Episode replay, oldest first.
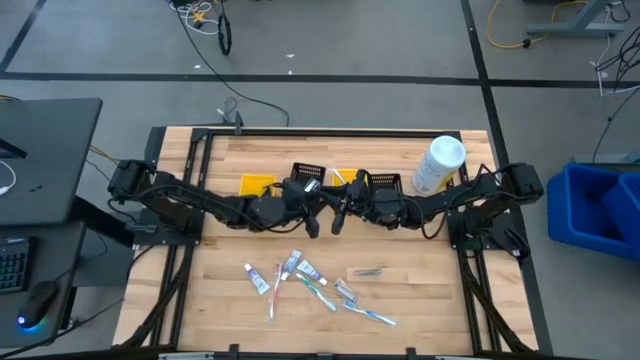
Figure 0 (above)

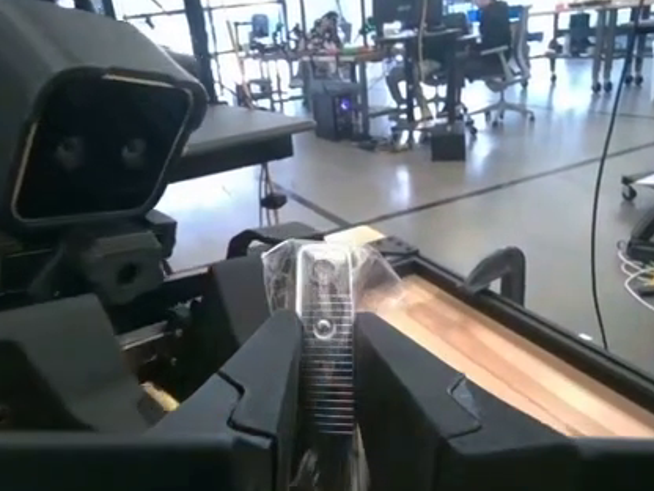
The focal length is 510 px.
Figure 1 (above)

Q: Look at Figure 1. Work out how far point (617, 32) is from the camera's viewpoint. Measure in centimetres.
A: Maybe 487cm.
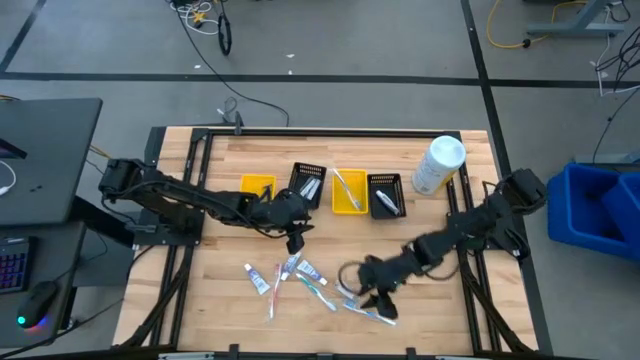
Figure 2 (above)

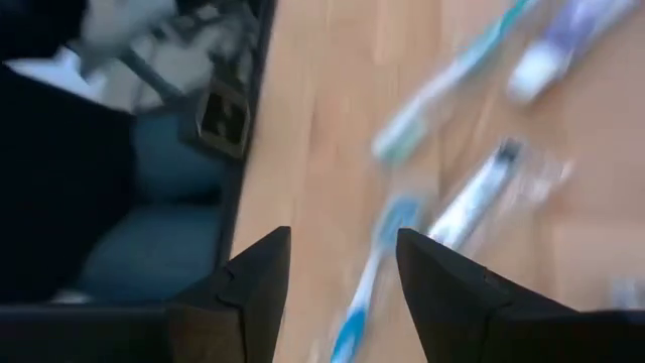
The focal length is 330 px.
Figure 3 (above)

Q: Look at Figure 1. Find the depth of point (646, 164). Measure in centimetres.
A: It's roughly 360cm from the lens.
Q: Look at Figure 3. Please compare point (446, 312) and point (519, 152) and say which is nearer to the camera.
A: point (446, 312)
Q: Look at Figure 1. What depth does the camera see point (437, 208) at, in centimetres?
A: The camera is 325cm from point (437, 208).
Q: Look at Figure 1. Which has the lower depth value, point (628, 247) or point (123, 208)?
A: It looks like point (123, 208) is nearer.
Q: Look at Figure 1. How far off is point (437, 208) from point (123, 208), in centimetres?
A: I get 320cm.
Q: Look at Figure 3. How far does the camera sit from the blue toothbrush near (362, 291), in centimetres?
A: The camera is 19cm from the blue toothbrush near (362, 291).
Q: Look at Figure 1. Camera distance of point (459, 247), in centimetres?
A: 270cm from the camera.
